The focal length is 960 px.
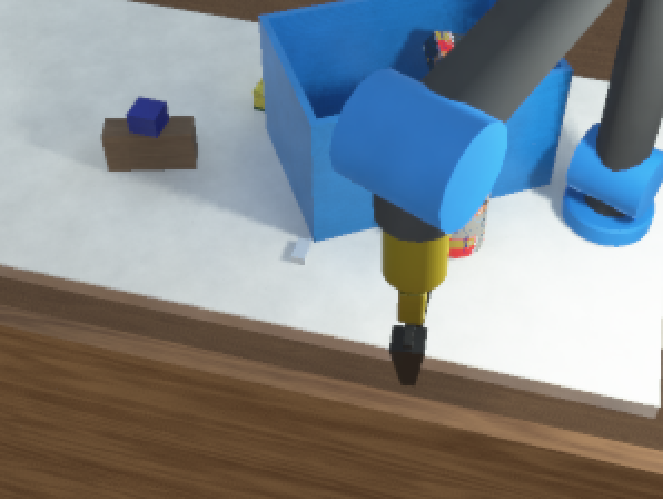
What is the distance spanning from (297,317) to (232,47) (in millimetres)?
618

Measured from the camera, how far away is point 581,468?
2.486ft

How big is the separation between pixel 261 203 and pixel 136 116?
0.726 feet

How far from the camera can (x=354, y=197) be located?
134.8 centimetres

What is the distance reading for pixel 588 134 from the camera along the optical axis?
1330 millimetres

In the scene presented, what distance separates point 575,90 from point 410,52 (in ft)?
1.030

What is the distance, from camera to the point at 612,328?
128.0cm

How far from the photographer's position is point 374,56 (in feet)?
4.922

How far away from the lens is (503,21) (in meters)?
0.815

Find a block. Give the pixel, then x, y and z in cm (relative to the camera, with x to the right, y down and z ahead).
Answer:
[150, 148], at (-27.1, -15.3, 145.8)

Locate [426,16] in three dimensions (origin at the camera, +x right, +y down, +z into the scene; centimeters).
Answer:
(14.7, -36.3, 147.4)

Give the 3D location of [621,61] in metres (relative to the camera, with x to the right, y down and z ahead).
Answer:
(0.368, -0.238, 1.188)

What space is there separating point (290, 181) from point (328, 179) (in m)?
0.164

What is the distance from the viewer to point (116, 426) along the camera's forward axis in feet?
2.992

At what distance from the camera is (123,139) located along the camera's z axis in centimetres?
144.2
